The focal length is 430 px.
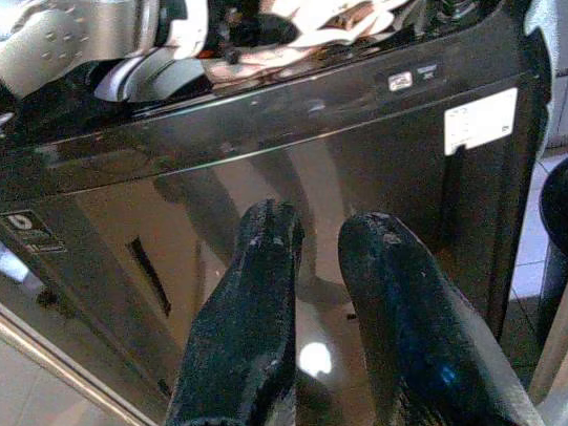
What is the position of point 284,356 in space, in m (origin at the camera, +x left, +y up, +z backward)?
(0.000, -0.020, -0.060)

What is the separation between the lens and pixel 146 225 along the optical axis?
39.7cm

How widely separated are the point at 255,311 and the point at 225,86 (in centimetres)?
29.4

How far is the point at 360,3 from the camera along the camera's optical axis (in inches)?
13.07

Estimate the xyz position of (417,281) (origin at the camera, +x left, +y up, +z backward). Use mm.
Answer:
(-22, -11, -69)

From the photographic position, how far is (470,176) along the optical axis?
0.38 metres

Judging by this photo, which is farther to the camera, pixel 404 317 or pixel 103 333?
pixel 103 333

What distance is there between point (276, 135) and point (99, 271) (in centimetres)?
24.8

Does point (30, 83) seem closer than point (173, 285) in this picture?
Yes

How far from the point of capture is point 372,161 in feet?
1.16

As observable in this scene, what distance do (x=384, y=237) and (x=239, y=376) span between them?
0.04m

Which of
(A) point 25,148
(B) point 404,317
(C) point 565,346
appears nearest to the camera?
(B) point 404,317

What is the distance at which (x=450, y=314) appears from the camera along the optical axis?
6.3 cm

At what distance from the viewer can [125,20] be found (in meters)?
0.27

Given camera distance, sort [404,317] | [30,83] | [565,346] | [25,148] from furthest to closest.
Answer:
[565,346]
[25,148]
[30,83]
[404,317]

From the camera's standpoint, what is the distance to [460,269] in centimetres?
46.1

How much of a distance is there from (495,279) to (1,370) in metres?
0.57

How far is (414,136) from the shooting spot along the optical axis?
0.34 m

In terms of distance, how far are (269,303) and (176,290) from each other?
424mm

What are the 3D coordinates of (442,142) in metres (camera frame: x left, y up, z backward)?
(-0.131, 0.059, -0.346)

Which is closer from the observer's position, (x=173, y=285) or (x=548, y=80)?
(x=548, y=80)

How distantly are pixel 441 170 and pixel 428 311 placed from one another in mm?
329

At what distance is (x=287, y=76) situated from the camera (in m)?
0.32
